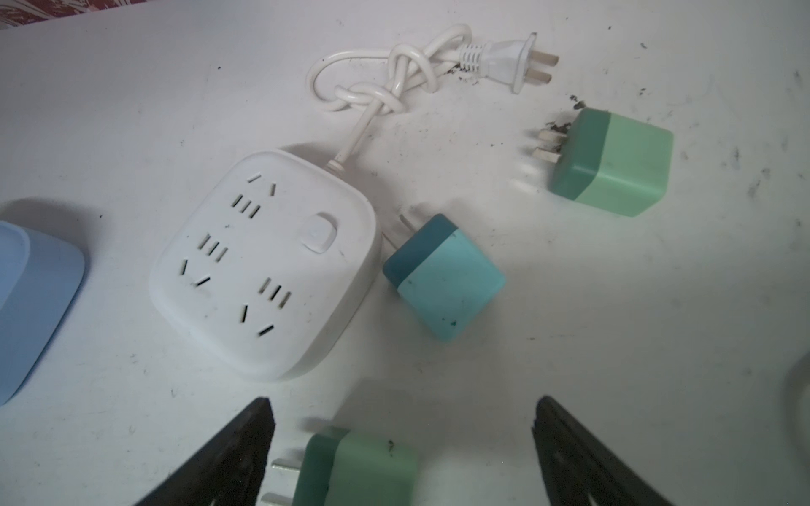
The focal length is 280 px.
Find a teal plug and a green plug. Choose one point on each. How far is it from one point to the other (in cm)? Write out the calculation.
Teal plug: at (441, 277), depth ~ 12.8 cm
Green plug: at (363, 469), depth ~ 10.9 cm
Offset in the image plane ~ 7.4 cm
Depth offset = 12.8 - 10.9 = 1.9 cm
Straight-line distance = sqrt(offset in the image plane**2 + depth offset**2) = sqrt(7.4**2 + 1.9**2) = 7.6 cm
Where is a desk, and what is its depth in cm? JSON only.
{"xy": [614, 351], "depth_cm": 13.6}
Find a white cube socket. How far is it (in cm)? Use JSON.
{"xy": [262, 262], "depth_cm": 13.5}
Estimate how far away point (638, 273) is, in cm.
14.6
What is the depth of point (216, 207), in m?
0.148
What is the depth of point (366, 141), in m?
0.189
